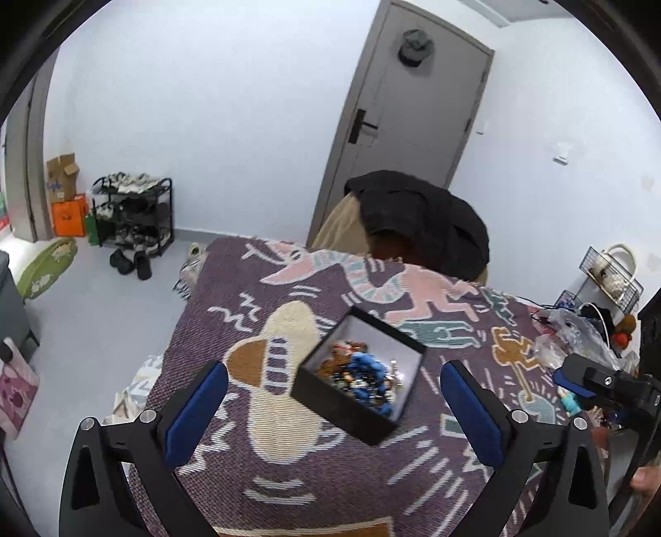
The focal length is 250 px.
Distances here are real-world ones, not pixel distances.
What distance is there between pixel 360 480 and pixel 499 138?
5.698ft

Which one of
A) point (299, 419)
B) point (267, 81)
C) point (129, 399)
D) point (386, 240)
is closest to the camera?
point (299, 419)

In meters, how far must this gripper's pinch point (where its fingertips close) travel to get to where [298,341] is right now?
0.188

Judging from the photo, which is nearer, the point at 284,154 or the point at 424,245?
the point at 424,245

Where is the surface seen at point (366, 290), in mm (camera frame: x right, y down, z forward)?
(58, 5, 441)

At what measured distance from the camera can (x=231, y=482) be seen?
0.156 metres

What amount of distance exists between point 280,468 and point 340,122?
5.356ft

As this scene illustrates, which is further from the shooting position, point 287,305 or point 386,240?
point 386,240

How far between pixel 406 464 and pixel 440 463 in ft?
0.145

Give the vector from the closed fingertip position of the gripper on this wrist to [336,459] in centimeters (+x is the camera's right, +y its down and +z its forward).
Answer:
(0.3, 12.9, 7.2)

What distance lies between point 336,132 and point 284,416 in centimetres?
156.9

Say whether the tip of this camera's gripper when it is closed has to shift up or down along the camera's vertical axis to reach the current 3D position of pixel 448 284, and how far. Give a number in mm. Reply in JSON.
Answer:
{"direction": "up", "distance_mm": 40}

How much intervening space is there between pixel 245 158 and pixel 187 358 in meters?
1.512

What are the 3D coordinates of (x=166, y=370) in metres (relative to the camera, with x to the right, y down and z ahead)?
(-0.168, 0.084, 0.208)

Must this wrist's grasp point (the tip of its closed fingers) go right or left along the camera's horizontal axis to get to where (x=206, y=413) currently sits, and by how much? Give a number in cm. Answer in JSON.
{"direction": "left", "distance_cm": 5.0}

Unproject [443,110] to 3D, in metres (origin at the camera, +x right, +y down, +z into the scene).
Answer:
(0.742, -1.189, 1.281)

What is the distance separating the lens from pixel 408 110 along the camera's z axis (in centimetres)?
128.4

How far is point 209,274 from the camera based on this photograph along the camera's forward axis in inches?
13.75

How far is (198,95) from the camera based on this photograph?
1.059 m

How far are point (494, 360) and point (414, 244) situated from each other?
0.411 meters

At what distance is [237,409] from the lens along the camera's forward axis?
0.711ft

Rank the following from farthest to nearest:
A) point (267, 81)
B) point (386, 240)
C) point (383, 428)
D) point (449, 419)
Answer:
point (267, 81) > point (386, 240) > point (449, 419) > point (383, 428)

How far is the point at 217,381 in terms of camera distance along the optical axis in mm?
97

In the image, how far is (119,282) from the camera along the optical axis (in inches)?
45.91

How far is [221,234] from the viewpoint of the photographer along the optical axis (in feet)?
5.549

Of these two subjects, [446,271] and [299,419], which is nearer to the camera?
[299,419]

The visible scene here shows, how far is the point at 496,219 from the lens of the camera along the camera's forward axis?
117.6 centimetres
